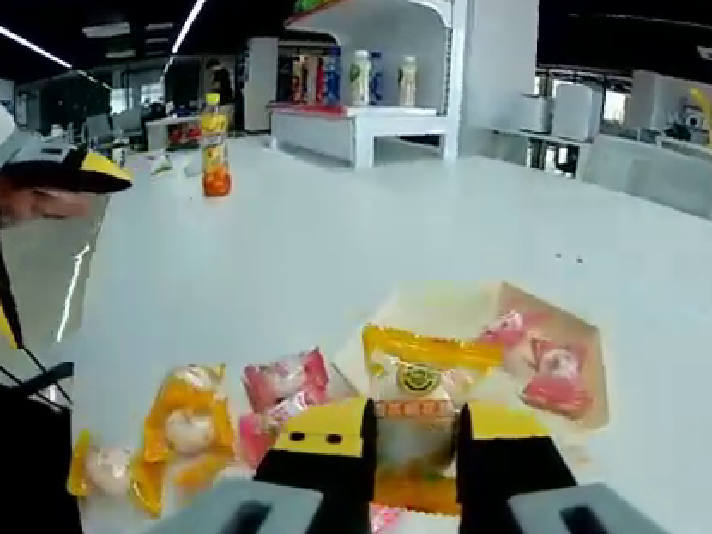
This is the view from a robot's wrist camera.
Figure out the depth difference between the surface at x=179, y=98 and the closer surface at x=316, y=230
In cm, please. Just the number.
492.7
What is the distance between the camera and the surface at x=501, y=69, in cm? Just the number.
249.9
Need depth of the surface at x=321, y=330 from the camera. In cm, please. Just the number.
33.4
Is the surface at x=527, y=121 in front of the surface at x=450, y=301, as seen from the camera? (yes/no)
No
